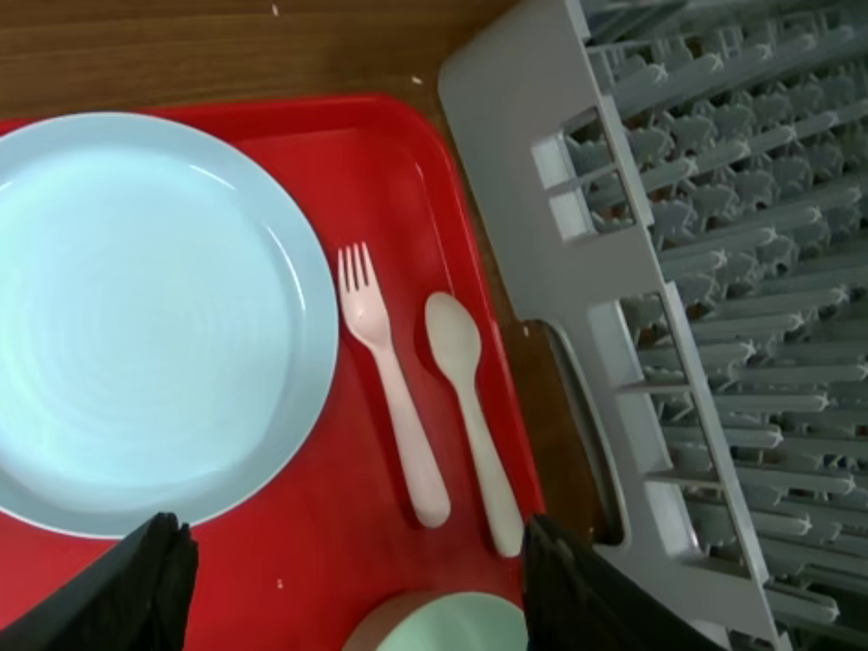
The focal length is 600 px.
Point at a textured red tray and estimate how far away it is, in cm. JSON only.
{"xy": [322, 548], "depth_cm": 30.2}
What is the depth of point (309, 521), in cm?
30.1
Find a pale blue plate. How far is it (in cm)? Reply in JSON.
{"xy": [109, 300], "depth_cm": 27.1}
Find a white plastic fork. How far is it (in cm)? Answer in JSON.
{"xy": [363, 304], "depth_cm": 32.0}
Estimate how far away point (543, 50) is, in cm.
29.8
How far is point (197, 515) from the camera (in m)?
0.264
